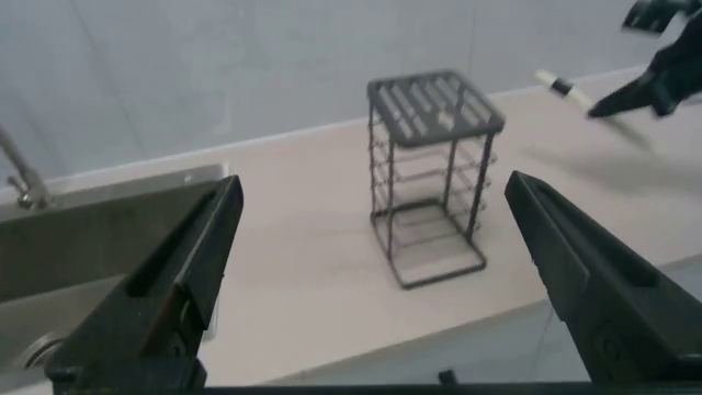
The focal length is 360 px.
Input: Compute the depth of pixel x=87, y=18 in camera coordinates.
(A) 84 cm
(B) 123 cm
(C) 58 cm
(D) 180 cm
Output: (C)
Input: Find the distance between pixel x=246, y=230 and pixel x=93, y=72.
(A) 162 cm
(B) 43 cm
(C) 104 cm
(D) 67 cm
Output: (B)
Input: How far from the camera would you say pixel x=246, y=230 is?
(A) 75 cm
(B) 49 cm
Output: (B)
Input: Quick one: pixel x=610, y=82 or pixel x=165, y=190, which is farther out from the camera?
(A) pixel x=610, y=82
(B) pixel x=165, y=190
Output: (A)
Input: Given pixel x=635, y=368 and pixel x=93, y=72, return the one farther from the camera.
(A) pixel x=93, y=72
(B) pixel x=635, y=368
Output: (A)
